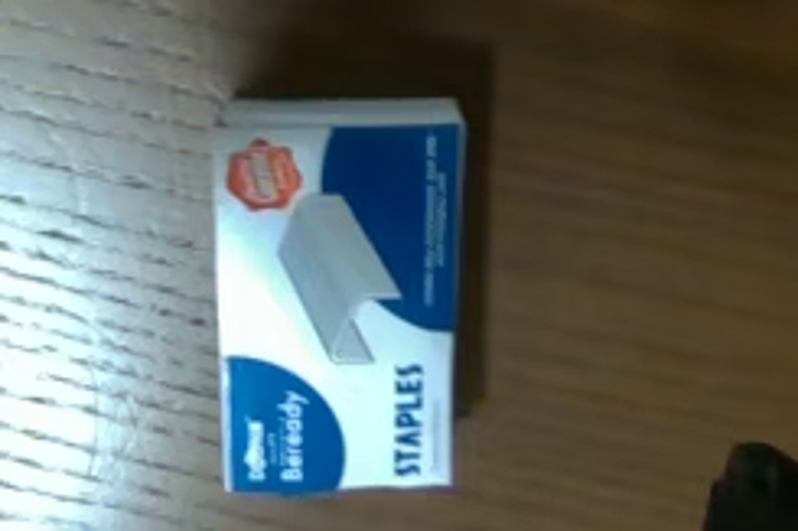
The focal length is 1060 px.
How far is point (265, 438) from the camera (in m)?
0.139
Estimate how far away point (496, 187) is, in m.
0.144
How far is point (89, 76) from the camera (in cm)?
14.2
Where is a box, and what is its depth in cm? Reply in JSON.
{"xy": [340, 180], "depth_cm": 12.9}
